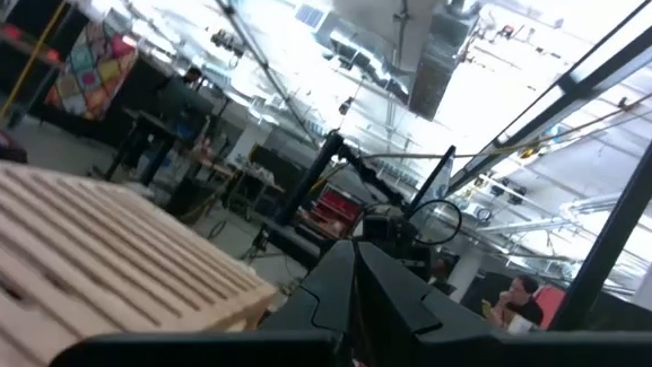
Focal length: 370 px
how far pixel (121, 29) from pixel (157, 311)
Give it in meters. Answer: 6.19 metres
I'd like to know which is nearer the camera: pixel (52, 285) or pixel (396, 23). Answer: Pixel (52, 285)
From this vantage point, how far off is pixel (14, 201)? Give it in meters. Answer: 0.27 metres
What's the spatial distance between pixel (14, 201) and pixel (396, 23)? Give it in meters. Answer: 3.68 metres
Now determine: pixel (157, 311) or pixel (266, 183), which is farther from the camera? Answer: Pixel (266, 183)
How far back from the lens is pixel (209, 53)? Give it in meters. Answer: 5.11 metres
